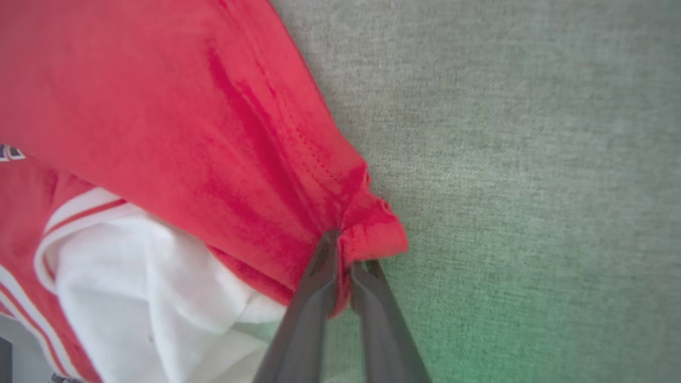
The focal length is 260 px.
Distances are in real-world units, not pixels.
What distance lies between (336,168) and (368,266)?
0.109 feet

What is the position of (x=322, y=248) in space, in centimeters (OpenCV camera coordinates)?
(-0.5, 1.8, 8.2)

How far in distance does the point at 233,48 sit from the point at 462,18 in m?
0.077

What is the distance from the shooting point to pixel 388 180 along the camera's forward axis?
3.57 inches

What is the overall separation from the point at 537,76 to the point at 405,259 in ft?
0.234

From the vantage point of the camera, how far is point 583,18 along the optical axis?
7.4 cm

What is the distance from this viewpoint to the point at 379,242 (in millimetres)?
82

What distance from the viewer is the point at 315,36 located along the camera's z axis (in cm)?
9.3

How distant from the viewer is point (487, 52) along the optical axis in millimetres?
81

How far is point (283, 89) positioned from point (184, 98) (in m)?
0.037

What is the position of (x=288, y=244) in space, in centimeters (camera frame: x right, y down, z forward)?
(-1.8, 1.9, 9.2)

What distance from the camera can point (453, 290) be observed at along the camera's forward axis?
0.089 meters

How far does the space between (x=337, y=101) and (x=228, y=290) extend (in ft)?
0.249

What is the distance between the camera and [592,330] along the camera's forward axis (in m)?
0.080

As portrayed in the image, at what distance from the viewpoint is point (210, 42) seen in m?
0.091

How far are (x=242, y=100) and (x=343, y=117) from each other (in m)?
0.036

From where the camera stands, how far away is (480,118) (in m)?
0.083

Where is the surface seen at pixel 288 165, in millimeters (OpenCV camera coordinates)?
(-18, -9, 90)
